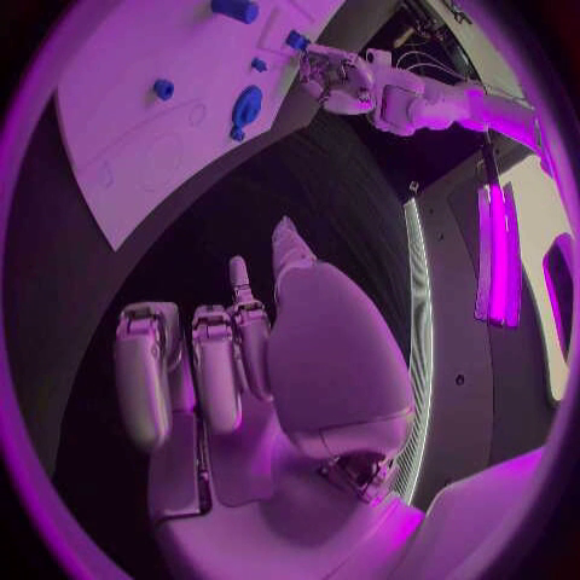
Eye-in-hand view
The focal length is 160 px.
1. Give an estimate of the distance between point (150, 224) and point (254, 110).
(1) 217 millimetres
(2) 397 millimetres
(1)
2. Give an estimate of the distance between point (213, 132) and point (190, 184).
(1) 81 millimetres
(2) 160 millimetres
(1)
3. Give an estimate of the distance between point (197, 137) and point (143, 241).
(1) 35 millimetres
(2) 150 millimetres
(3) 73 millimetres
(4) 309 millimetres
(2)
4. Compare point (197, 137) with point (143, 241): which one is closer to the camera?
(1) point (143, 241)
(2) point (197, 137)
(2)
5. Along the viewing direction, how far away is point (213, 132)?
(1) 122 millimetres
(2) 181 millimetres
(2)
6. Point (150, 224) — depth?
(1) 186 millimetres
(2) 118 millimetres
(1)
